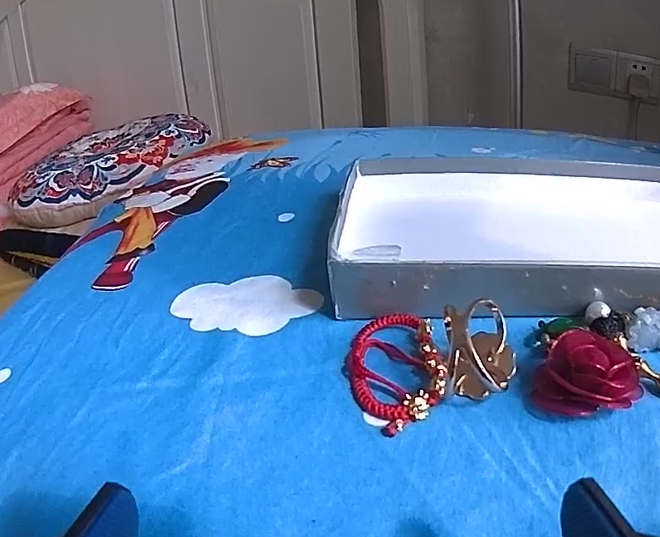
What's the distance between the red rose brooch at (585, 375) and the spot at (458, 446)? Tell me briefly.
Roughly 2in in a straight line.
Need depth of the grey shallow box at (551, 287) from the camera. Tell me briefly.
Estimated at 9in.
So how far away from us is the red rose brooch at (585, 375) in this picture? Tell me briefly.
Close to 7in.
